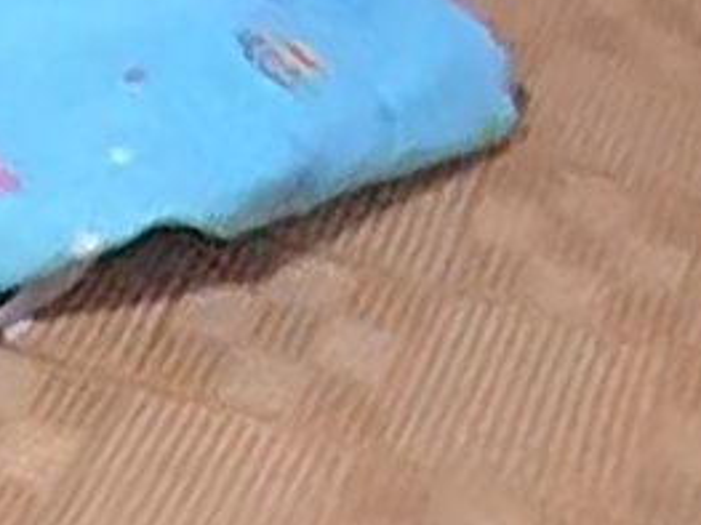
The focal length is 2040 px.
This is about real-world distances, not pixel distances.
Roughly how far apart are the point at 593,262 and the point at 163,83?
20.4cm

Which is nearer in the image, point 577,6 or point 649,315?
point 649,315

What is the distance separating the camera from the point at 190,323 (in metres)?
0.869

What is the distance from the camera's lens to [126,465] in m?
0.812

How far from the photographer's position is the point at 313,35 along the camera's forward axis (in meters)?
0.960

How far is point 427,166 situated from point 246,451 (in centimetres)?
19.6

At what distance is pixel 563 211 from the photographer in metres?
0.939

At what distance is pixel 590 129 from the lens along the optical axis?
3.385ft

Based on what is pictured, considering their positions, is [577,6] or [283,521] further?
[577,6]

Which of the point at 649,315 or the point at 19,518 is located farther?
the point at 649,315

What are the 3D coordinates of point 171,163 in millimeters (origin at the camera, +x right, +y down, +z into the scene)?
(-76, -42, 869)

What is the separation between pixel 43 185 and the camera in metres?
0.855

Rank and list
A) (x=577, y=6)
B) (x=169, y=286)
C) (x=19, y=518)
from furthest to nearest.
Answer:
(x=577, y=6) > (x=169, y=286) > (x=19, y=518)

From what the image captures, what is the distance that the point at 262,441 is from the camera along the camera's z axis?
81.8 centimetres

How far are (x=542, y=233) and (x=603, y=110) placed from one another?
0.142m

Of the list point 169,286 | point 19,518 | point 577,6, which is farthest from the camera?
point 577,6

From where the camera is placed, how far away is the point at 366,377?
0.859 metres

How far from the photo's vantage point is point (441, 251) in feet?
3.008

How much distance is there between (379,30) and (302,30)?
1.74 inches

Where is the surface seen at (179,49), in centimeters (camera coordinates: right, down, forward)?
(-7.7, -9.7, 92.3)

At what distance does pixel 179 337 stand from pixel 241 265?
5.9cm

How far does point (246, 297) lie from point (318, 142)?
0.080 m

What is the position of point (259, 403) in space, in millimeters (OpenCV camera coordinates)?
(-37, 58, 833)
